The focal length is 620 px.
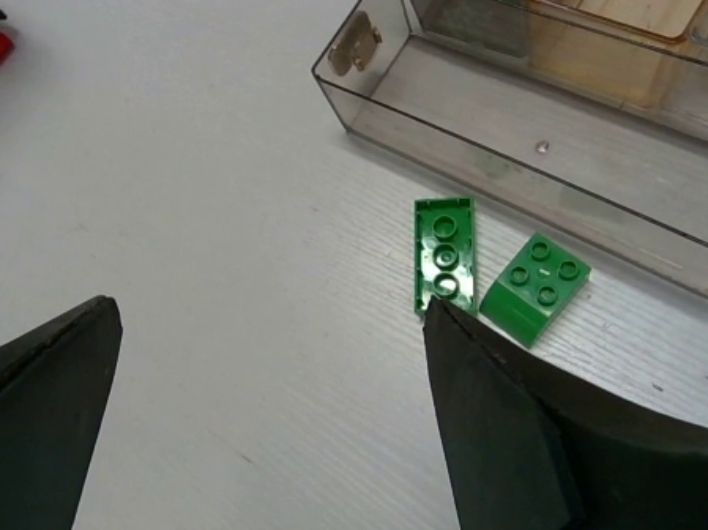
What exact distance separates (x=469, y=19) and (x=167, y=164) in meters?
0.215

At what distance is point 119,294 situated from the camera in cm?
39.5

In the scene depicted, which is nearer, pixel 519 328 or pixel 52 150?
pixel 519 328

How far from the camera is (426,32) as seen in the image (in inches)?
15.28

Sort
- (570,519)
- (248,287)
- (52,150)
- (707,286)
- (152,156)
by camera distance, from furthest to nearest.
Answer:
(52,150), (152,156), (248,287), (707,286), (570,519)

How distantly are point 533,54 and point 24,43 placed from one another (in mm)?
413

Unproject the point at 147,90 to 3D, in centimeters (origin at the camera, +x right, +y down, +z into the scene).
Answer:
(-15.3, -12.9, 44.1)

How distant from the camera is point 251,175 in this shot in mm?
395

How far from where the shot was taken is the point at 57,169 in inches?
17.37

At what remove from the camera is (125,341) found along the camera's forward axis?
38.3cm

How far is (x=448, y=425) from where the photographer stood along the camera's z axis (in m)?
0.132

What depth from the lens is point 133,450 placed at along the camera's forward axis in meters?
0.360

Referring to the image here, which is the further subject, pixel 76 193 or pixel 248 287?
pixel 76 193

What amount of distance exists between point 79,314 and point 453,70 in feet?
1.010

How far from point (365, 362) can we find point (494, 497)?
238 millimetres

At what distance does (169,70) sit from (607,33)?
0.295 meters

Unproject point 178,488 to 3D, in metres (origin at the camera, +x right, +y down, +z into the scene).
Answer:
(-0.100, 0.127, 0.346)

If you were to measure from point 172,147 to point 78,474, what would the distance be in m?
0.332

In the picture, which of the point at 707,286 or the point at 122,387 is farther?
the point at 122,387

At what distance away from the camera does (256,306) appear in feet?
1.203

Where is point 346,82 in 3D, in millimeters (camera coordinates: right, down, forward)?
(-5, -106, 358)

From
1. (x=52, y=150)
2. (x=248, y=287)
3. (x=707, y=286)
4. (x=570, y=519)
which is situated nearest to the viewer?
(x=570, y=519)

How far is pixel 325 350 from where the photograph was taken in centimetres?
34.8
